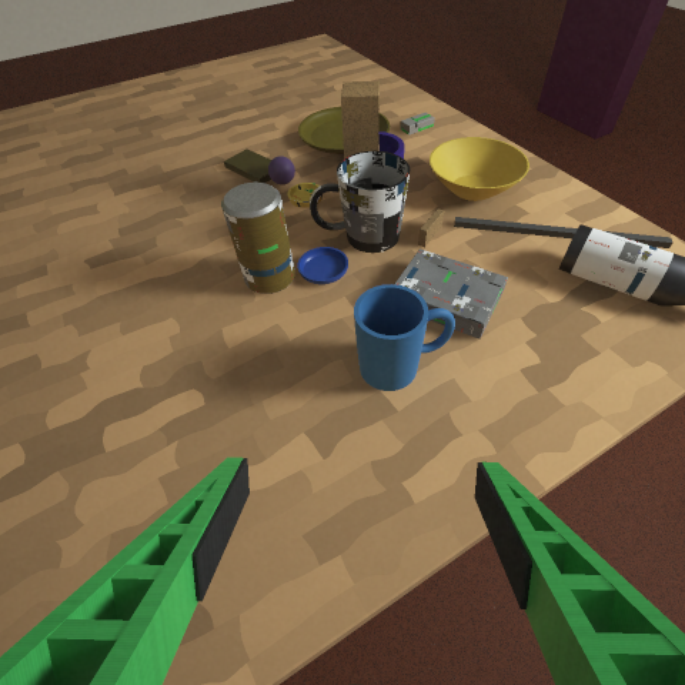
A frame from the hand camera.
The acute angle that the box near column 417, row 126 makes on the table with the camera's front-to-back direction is 62 deg.
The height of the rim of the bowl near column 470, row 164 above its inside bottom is 4.3 cm.
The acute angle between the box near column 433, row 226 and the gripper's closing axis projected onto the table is 59 deg.
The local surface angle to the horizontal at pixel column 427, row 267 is 0 deg.
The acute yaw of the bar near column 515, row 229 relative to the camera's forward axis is 73 deg.
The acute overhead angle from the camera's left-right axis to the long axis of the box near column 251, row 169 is 41 deg.
